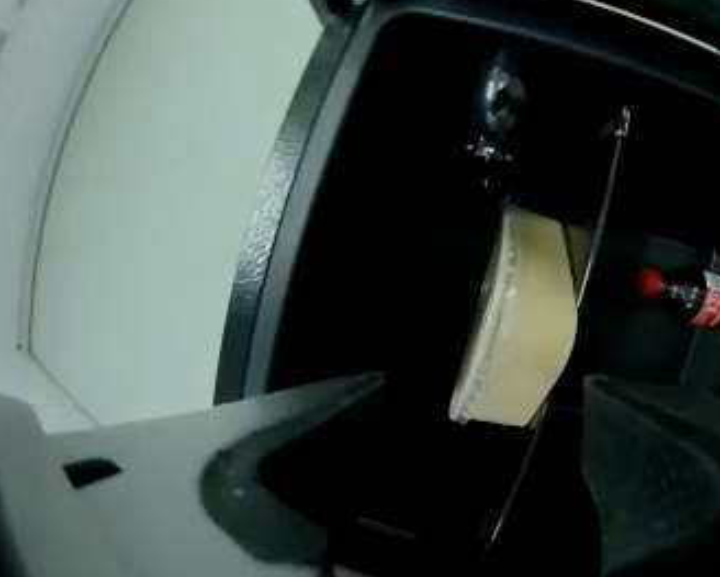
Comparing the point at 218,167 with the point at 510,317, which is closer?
the point at 510,317

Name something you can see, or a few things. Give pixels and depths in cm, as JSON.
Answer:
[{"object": "cola bottle", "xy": [699, 301], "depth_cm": 20.5}]

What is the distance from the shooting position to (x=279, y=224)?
6.78 inches

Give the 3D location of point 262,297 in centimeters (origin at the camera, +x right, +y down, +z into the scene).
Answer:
(-5.0, 0.5, 17.9)

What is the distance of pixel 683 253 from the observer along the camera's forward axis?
0.286m

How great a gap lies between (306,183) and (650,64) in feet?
0.615

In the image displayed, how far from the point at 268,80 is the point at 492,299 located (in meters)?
0.920

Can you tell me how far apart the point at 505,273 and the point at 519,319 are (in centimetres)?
2.5

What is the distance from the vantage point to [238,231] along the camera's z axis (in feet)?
2.824

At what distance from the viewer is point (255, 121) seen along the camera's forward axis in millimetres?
829

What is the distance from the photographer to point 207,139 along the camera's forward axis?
89.2 centimetres

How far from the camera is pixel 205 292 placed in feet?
3.008

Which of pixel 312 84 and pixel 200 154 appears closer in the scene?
pixel 312 84

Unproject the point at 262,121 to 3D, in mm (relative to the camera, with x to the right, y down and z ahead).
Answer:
(-275, -417, 821)

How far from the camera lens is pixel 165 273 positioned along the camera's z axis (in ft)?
3.196

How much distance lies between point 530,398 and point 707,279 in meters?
0.245

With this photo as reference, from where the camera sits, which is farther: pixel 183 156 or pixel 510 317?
pixel 183 156

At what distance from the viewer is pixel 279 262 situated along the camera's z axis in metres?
0.174
